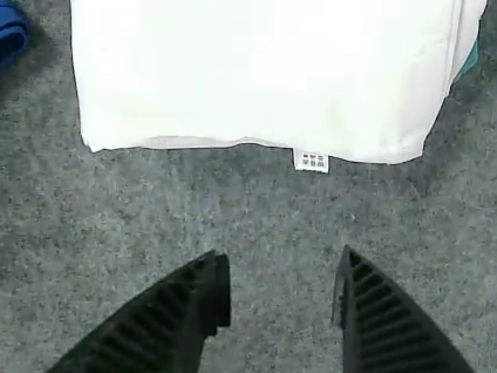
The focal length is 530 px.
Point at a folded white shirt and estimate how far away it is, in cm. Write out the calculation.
Location: (270, 40)
Edge pixels: (72, 46), (476, 46)
Span in pixels = 476 - 72 = 404 px
True span: about 16.1 cm
Distance from the camera = focal length * true span / span in pixels = 530 * 16.1 / 404 = 21.1 cm
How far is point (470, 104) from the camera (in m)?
0.282
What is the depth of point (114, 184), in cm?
26.4
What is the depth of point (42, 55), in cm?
25.2
